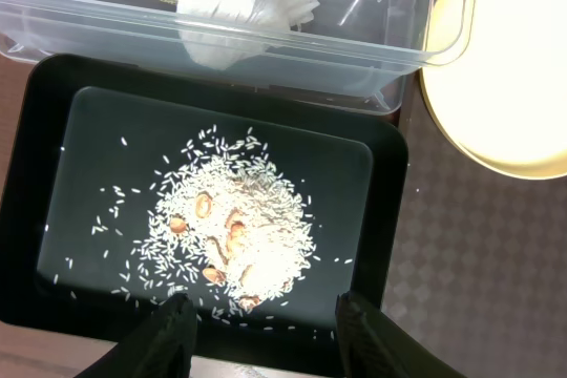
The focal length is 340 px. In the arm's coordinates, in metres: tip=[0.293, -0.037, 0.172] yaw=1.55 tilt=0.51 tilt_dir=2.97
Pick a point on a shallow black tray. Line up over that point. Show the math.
Shallow black tray: at (26, 302)
Going straight down, the gripper lands at: (241, 243)
Error right in the picture ~ -0.158 m
Error up in the picture ~ -0.044 m
Picture right, in the arm's axes = (cos(yaw), sin(yaw)) = (cos(1.55), sin(1.55)) = (0.021, 1.000)
Picture up, in the arm's axes = (-sin(yaw), cos(yaw)) = (-1.000, 0.021)
Move = error right * picture right + error up * picture up = -0.158 * (0.021, 1.000) + (-0.044) * (-1.000, 0.021) = (0.041, -0.159) m
Goal = tip + move = (0.293, -0.037) + (0.041, -0.159) = (0.334, -0.196) m
Distance to move = sqrt(0.041**2 + (-0.159)**2) = 0.164 m
Lined up before the move (within 0.02 m)? 0.164 >= 0.02, so no
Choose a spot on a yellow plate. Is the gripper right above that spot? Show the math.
Yellow plate: at (509, 98)
Going straight down, the gripper lands at: (241, 243)
Error right in the picture ~ 0.224 m
Error up in the picture ~ 0.123 m
Picture right, in the arm's axes = (cos(yaw), sin(yaw)) = (cos(1.55), sin(1.55)) = (0.021, 1.000)
Picture up, in the arm's axes = (-sin(yaw), cos(yaw)) = (-1.000, 0.021)
Move = error right * picture right + error up * picture up = 0.224 * (0.021, 1.000) + 0.123 * (-1.000, 0.021) = (-0.118, 0.227) m
Goal = tip + move = (0.293, -0.037) + (-0.118, 0.227) = (0.175, 0.190) m
Distance to move = sqrt((-0.118)**2 + 0.227**2) = 0.256 m
Lined up (within 0.02 m)? 0.256 >= 0.02, so no
